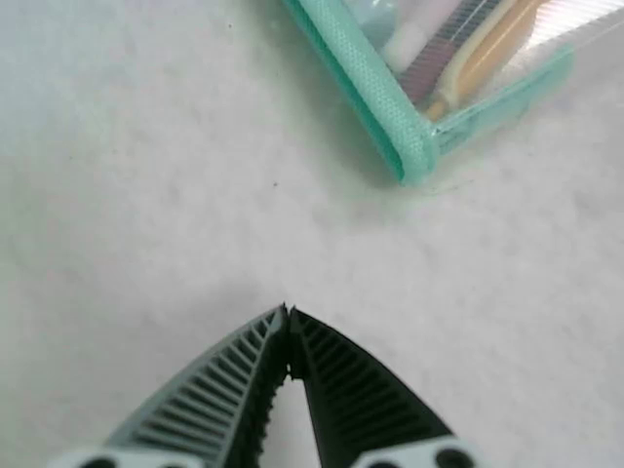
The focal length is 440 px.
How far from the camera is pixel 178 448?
79mm

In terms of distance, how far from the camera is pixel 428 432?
8.2cm
